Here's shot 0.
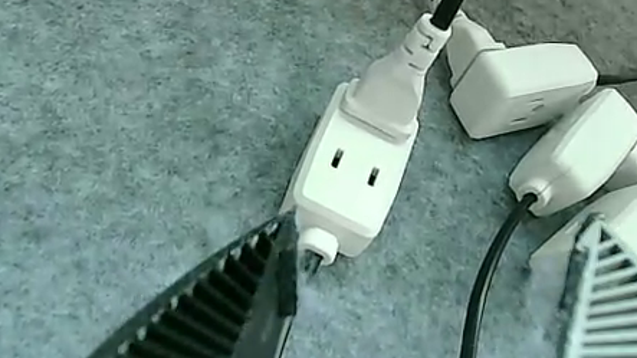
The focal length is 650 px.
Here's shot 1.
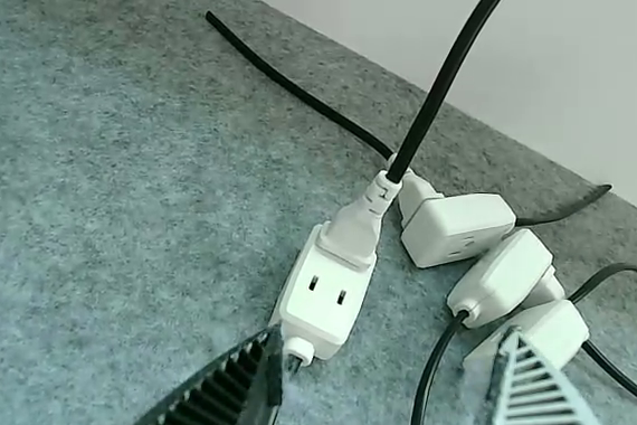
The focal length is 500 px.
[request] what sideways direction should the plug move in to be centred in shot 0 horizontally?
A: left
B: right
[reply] A
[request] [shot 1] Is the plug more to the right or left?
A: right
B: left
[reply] A
